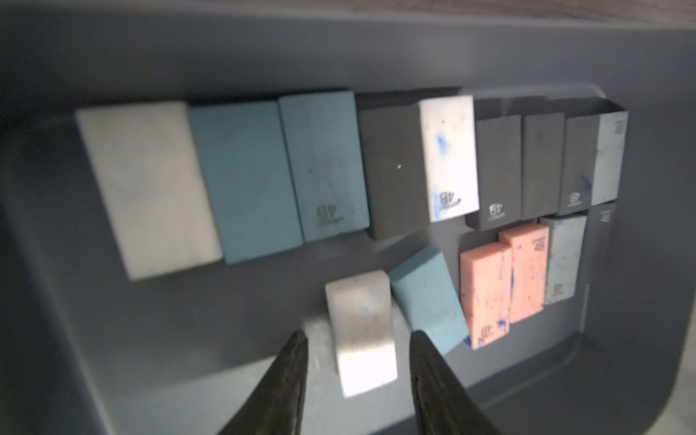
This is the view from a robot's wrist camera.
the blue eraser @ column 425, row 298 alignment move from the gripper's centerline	Right: 3.0 centimeters, then up: 1.1 centimeters
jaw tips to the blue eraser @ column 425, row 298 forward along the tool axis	1.2 centimeters
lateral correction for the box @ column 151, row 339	Left
